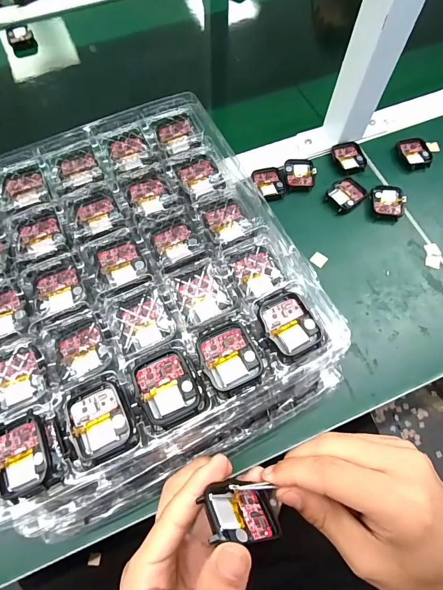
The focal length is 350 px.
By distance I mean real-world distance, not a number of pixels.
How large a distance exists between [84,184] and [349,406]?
32.7 centimetres

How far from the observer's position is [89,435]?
9.03 inches

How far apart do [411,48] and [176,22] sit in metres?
1.80

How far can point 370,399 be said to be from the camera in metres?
0.34

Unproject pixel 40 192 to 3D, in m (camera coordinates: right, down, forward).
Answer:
(-0.161, -0.092, 0.313)

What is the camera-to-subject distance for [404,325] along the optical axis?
1.216 feet

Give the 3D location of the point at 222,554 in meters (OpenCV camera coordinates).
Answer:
(0.001, 0.131, 0.176)

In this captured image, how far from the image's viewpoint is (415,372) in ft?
1.17

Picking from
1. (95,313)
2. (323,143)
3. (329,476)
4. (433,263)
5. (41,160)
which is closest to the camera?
(329,476)

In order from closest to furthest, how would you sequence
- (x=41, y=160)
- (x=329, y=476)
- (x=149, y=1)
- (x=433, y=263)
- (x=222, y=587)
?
(x=222, y=587) → (x=329, y=476) → (x=41, y=160) → (x=433, y=263) → (x=149, y=1)

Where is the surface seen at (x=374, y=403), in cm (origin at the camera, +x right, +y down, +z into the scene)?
(15.1, 10.6, 34.4)

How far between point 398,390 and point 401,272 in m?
0.13

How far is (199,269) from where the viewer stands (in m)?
0.27

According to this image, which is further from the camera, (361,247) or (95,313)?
(361,247)

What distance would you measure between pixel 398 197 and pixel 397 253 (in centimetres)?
7.3

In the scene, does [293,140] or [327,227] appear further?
[293,140]

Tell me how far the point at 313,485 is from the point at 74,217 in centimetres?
27.1

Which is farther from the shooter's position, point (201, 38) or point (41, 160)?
point (201, 38)

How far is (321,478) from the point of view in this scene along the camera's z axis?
200 millimetres

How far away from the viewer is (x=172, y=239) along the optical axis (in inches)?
11.91

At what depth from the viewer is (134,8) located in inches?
26.12

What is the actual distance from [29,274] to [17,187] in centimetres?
9.1

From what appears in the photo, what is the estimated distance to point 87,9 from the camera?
63.0 centimetres
